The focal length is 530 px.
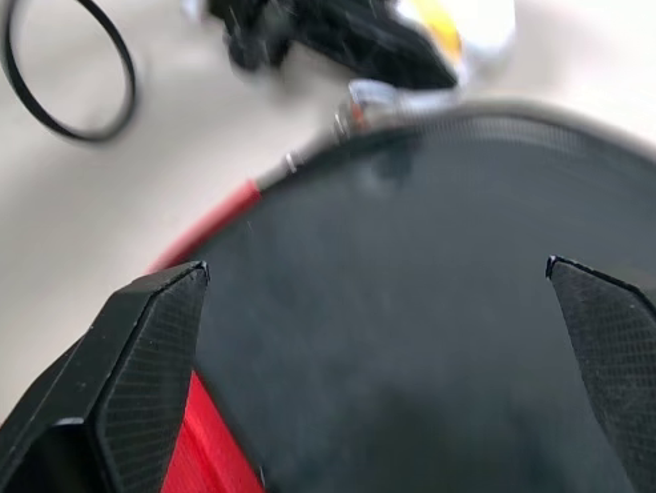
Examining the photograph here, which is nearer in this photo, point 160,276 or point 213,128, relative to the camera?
point 160,276

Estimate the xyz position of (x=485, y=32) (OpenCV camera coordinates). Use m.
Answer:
(0.063, -0.086, 0.208)

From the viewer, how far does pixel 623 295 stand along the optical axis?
81mm

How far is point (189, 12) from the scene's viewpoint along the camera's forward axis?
20.9 centimetres

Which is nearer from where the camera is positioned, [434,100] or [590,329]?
[590,329]

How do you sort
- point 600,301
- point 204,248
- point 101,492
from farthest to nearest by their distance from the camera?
point 204,248, point 600,301, point 101,492

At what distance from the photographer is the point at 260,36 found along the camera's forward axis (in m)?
0.21

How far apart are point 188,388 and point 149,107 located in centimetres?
18.8

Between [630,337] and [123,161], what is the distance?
217 mm

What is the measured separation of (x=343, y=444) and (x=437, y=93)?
140mm

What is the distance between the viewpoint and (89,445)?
6.0 centimetres

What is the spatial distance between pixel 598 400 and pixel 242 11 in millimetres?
181

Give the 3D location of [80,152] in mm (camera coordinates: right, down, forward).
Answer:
(-114, -44, 240)

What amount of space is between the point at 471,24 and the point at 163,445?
0.19 m

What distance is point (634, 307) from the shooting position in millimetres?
78

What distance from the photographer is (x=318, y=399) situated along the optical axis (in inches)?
6.62

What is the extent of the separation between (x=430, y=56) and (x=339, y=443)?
14.4cm

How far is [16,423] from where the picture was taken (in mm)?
61

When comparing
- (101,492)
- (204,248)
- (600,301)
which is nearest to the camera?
(101,492)

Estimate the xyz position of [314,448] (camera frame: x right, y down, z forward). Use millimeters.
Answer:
(-4, 61, 160)

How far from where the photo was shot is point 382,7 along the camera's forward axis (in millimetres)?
204

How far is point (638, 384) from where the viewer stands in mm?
77

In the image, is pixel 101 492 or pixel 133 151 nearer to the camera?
pixel 101 492
